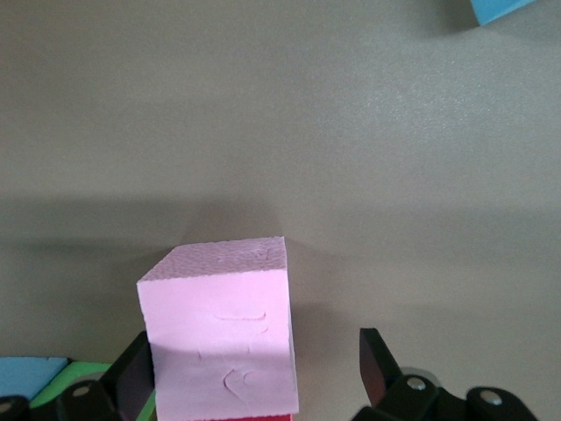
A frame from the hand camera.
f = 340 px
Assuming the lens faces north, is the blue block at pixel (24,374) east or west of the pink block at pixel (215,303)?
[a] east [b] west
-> b
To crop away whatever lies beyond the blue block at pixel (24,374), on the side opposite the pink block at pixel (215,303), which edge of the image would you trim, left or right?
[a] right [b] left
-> b
